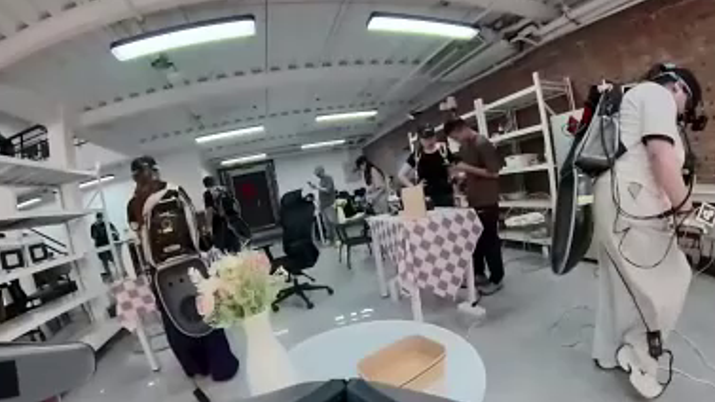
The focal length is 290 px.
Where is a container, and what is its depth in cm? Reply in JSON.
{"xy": [403, 359], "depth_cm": 56.7}
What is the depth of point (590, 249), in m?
2.282
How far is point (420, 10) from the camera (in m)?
2.467
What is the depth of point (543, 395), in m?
1.075
